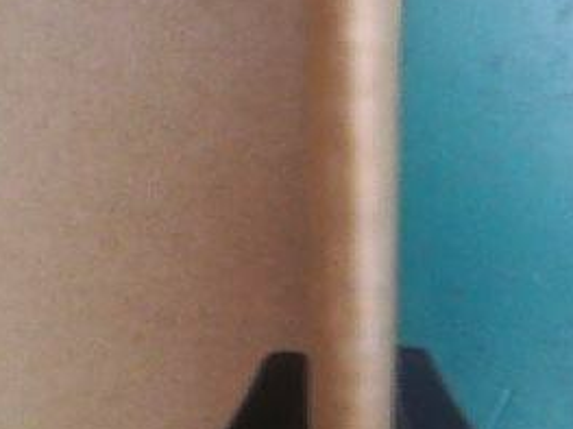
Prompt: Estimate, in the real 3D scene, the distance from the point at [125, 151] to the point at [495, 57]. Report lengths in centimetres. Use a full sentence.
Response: The straight-line distance between the point at [125, 151] and the point at [495, 57] is 5.8 cm.

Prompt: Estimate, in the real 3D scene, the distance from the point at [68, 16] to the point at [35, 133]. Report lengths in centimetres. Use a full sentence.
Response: The straight-line distance between the point at [68, 16] and the point at [35, 133] is 1.9 cm.

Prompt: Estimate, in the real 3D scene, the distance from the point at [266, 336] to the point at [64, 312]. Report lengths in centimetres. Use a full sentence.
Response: The straight-line distance between the point at [266, 336] and the point at [64, 312] is 3.2 cm.

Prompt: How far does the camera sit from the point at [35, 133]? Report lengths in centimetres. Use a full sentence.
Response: The distance from the camera to the point at [35, 133] is 16.7 cm.

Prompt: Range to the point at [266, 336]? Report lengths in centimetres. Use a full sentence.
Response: In this image, the depth of the point at [266, 336] is roughly 16.9 cm.

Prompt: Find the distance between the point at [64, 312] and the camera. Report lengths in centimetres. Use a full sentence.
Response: The distance between the lens and the point at [64, 312] is 17.3 cm.

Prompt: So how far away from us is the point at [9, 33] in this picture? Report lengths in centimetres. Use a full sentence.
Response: In this image, the depth of the point at [9, 33] is roughly 16.4 cm.

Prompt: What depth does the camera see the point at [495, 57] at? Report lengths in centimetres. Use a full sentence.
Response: In this image, the depth of the point at [495, 57] is roughly 16.0 cm.

